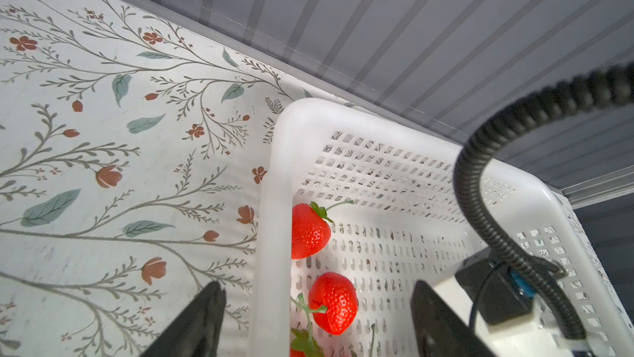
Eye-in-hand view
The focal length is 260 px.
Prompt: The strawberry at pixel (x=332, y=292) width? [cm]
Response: 3.8 centimeters or so.

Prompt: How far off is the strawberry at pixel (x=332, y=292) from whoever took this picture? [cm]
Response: Roughly 19.2 centimeters from the viewpoint.

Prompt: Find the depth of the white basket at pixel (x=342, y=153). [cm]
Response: I'd estimate 20.7 centimeters.

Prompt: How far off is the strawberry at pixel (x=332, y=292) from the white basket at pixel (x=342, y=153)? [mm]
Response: That's roughly 98 millimeters.

